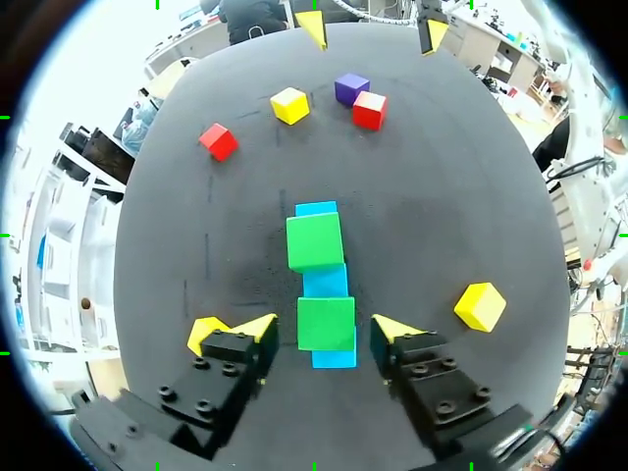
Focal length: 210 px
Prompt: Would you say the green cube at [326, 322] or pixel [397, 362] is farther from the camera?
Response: The green cube at [326, 322].

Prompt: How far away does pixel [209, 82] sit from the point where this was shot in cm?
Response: ~28.0 cm.

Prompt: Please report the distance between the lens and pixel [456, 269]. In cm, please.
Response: ~15.6 cm.

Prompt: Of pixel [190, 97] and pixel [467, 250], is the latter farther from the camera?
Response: Nope.

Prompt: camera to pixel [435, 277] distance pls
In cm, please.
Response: ~15.7 cm.

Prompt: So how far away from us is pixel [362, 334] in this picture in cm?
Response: ~15.2 cm.

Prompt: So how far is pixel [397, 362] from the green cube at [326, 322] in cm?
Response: ~4.1 cm.

